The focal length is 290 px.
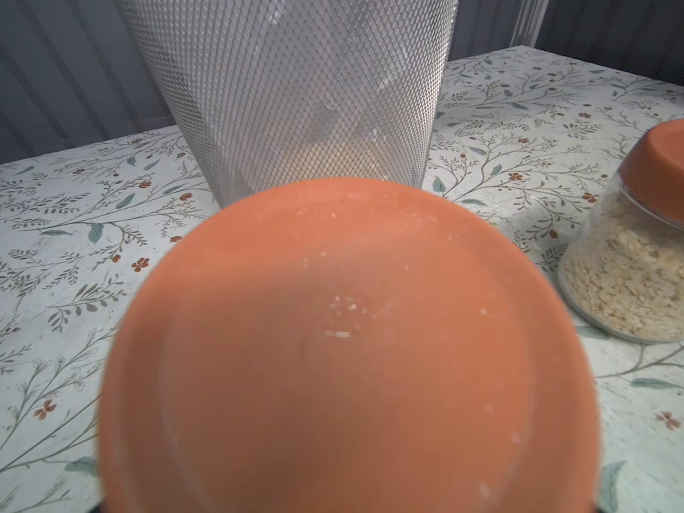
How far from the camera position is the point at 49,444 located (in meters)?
0.181

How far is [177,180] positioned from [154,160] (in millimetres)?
80

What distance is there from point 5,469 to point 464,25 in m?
0.895

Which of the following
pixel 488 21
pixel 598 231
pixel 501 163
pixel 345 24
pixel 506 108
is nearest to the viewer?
pixel 345 24

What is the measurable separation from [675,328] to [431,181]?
22.9 cm

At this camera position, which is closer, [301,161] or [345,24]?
[345,24]

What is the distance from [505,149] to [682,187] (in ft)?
0.876

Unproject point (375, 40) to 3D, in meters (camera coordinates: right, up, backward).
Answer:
(0.019, 0.113, -0.161)

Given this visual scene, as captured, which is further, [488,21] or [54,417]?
[488,21]

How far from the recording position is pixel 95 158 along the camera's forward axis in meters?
0.438

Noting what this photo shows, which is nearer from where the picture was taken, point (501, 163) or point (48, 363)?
point (48, 363)

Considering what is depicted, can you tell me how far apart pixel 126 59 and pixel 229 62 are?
45.2 centimetres

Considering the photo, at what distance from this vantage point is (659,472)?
151mm

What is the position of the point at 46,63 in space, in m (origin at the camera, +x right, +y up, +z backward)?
(-0.440, 0.269, -0.428)

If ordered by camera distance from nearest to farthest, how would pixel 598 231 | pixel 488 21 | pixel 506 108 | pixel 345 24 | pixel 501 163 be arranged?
pixel 345 24
pixel 598 231
pixel 501 163
pixel 506 108
pixel 488 21

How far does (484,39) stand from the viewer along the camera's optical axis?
67.2 cm

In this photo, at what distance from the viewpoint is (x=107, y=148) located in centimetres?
45.6

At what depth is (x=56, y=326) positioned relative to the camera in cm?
24.0

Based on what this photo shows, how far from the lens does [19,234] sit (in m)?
0.327

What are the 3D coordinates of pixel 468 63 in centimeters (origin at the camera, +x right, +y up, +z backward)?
(27.2, 38.9, -61.8)

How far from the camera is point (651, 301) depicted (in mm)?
168

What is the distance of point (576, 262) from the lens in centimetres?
20.4

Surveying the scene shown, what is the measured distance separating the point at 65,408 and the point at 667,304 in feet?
1.255
